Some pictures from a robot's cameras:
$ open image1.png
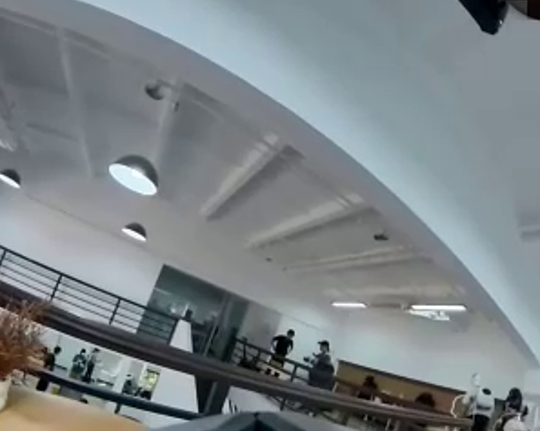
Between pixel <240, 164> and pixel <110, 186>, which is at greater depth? pixel <110, 186>
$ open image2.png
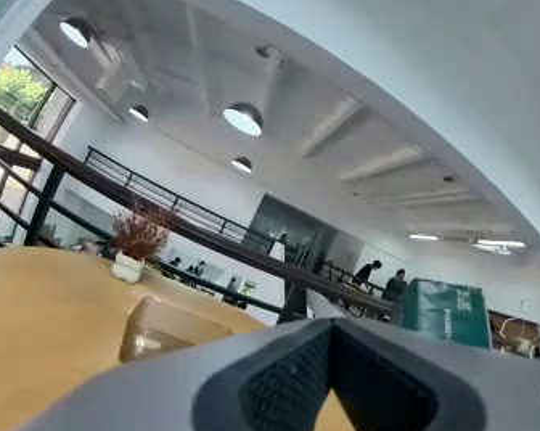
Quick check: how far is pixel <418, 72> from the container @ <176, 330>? about 168 centimeters
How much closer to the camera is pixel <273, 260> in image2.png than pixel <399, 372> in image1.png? 381 centimeters
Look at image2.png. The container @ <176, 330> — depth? about 46 centimeters
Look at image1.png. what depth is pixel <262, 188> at about 440 centimeters
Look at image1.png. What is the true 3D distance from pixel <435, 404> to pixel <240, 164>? about 566 centimeters
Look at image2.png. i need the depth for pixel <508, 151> about 129 centimeters
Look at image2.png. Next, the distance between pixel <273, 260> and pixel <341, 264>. about 560 centimeters
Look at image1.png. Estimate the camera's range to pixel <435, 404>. about 410 centimeters
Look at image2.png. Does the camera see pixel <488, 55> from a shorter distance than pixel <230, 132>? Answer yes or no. yes
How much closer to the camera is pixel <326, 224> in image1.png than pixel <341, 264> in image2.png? 174 centimeters
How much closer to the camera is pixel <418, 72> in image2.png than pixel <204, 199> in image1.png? 401 centimeters
